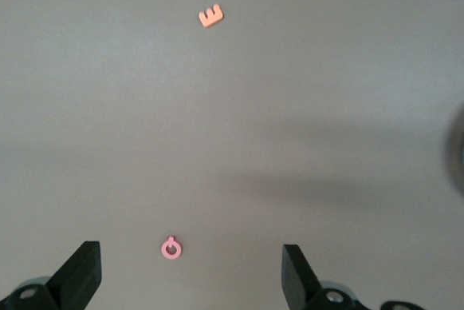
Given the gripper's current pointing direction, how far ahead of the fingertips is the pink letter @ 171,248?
Approximately 33.5 centimetres.
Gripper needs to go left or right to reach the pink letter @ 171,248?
Left, judging by the image.
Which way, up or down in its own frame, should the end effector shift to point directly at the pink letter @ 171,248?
It's down.
